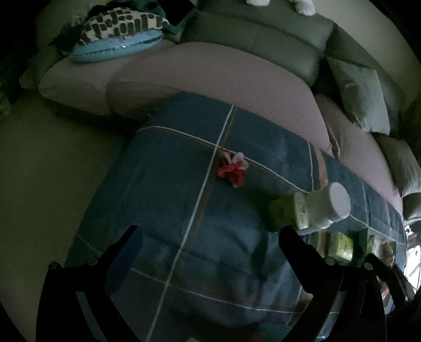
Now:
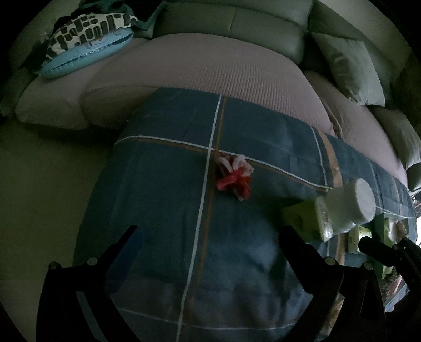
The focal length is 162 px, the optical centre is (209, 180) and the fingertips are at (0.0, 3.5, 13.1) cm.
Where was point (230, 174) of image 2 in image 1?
[229, 165]
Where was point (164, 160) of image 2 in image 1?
[178, 148]
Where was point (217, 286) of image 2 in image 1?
[205, 255]
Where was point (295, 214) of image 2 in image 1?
[278, 205]
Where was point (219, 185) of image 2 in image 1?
[219, 172]
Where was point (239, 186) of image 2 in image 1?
[235, 176]
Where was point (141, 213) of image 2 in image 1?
[152, 186]
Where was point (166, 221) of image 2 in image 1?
[173, 193]
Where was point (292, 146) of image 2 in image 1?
[286, 155]
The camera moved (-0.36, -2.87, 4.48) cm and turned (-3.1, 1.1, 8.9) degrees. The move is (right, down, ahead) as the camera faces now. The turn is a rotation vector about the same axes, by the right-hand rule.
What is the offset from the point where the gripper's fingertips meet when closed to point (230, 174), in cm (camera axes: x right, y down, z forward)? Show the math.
Same point in image 1: (229, 165)
Lens distortion: small
With the camera's turn undone = (229, 165) rotated by (3.1, -1.1, -8.9) degrees = (223, 153)
Shift in y = 153 − 174 = -21 px
Pixels from centre = 153 − 180 = -27 px
Depth = (focal length × move down − pixels from centre × move ahead) / shift = (162 × (-2.87) − (-27) × 4.48) / (-21) = (-464.94 − (-120.96)) / (-21) = -343.98 / (-21) = 16.4 cm
Right of the camera = (x − centre x) × depth / focal length = (230 − 209) × 16.4 / 162 = 2.1 cm
Down from the camera = (y − centre y) × depth / focal length = (174 − 180) × 16.4 / 162 = -0.6 cm
From the fingertips = (right, down, depth) − fingertips = (2.1, -0.6, 16.4) − (0.0, 3.5, 13.1) = (2.1, -4.1, 3.3) cm
If I closed now, would that point be between the fingertips? no
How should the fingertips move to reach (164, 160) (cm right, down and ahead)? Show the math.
Same point in image 1: (178, 148)
Lens distortion: small
With the camera's turn undone = (178, 148) rotated by (3.1, -1.1, -8.9) degrees = (169, 144)
Shift in y = 144 − 160 = -16 px
Pixels from centre = 144 − 180 = -36 px
Depth = (focal length × move down − pixels from centre × move ahead) / shift = (162 × (-2.87) − (-36) × 4.48) / (-16) = (-464.94 − (-161.28)) / (-16) = -303.66 / (-16) = 19.0 cm
Right of the camera ≈ -5.5 cm
Down from the camera ≈ -2.4 cm
From the fingertips = (right, down, depth) − fingertips = (-5.5, -2.4, 19.0) − (0.0, 3.5, 13.1) = (-5.5, -5.9, 5.9) cm
If I closed now, would that point be between the fingertips? no
